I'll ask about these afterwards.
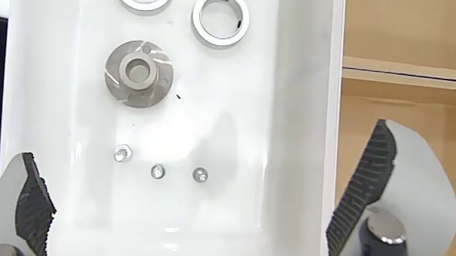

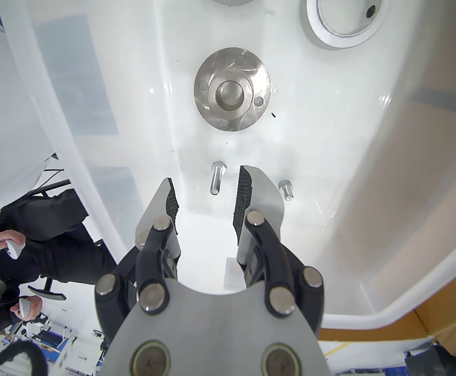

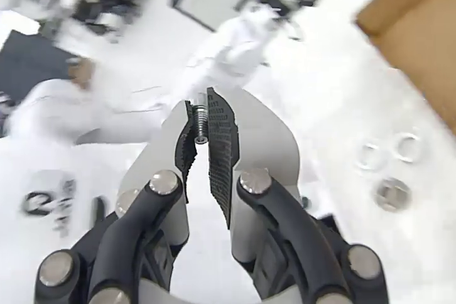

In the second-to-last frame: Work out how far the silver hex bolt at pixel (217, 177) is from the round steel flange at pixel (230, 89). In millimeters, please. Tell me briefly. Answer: About 76 millimetres apart.
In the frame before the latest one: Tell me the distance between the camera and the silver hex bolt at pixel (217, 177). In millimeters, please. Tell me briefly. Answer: Close to 160 millimetres.
